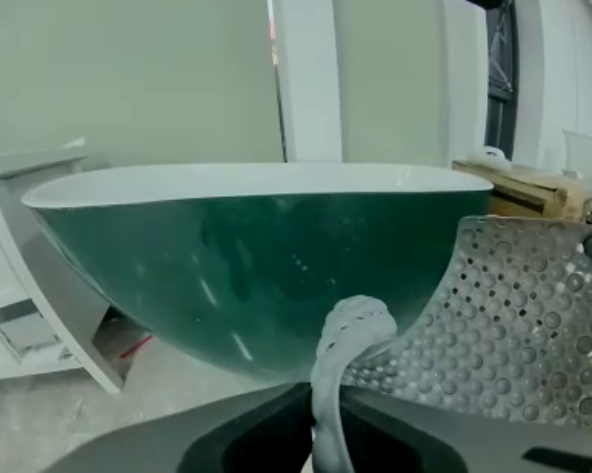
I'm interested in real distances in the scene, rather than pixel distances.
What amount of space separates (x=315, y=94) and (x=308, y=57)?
0.157 meters

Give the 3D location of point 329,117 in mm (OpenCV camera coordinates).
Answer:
(137, -512, 953)

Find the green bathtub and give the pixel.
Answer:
[252,255]

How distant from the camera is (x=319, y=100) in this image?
3.019 ft

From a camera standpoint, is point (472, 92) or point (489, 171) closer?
point (489, 171)

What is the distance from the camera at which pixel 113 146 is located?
903mm

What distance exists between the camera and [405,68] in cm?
108.8

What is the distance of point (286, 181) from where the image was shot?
0.941m

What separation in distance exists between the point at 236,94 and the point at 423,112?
1.030 metres

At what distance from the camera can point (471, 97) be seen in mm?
1058

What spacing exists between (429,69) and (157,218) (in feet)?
5.211

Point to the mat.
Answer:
(546, 334)

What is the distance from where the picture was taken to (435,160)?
4.364 feet

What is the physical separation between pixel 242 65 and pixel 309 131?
439mm

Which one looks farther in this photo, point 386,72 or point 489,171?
point 386,72

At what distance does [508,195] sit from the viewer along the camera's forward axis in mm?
634

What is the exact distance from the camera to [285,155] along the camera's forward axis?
112.7 centimetres

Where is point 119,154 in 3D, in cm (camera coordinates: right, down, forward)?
(-79.8, -39.2, 92.2)

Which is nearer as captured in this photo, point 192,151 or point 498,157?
point 498,157
